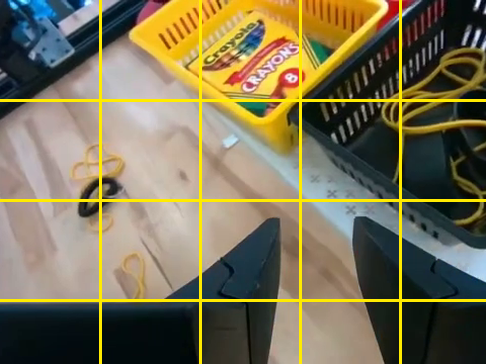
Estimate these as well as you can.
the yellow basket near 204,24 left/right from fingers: Left: 8.3 cm
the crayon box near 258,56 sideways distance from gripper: Left: 3.4 cm
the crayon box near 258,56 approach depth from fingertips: 15.3 cm
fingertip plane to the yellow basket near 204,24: 19.9 cm
